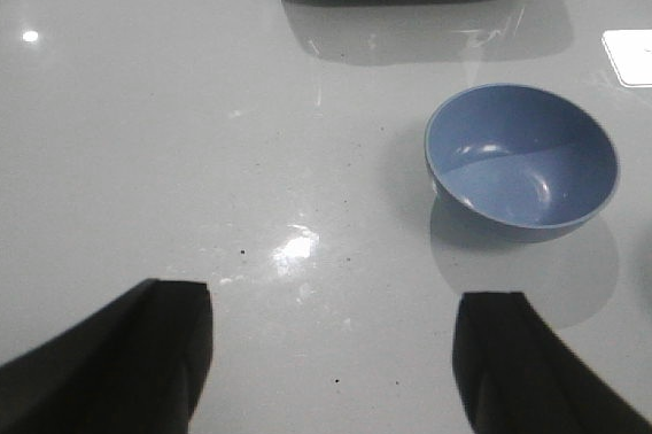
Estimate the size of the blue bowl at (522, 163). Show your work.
Physical span ≈ 13.3 cm
Edge pixels: (427, 126), (610, 197)
Span in the image = √((610 − 427)² + (197 − 126)²) = 196 px
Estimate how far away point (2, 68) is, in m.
0.534
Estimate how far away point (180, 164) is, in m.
0.464
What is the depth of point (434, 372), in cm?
36.3
